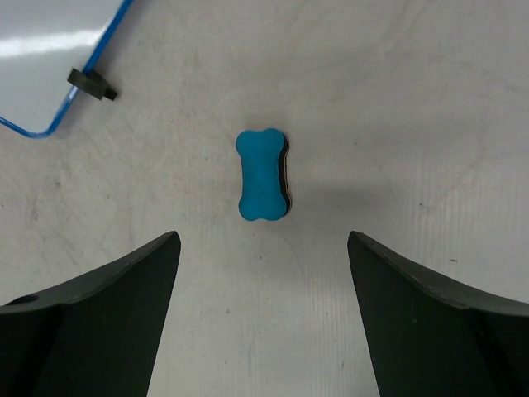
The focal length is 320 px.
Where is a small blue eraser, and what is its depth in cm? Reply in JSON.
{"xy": [265, 198], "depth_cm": 25.4}
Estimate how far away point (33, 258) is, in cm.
35.9
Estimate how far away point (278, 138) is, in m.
0.249
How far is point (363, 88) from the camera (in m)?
0.250
